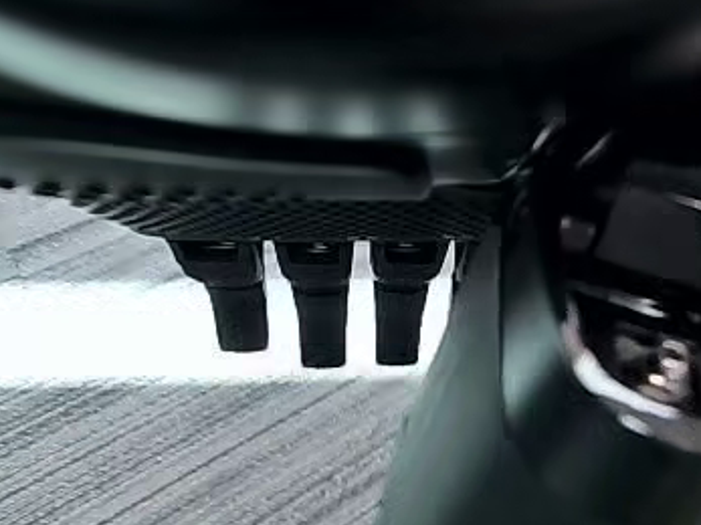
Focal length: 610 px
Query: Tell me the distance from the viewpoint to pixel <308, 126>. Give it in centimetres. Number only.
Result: 6
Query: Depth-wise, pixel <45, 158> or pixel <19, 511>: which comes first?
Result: pixel <45, 158>
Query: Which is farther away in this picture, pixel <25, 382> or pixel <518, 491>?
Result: pixel <25, 382>
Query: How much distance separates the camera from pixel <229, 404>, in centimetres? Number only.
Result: 55
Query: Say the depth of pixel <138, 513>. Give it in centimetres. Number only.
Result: 51
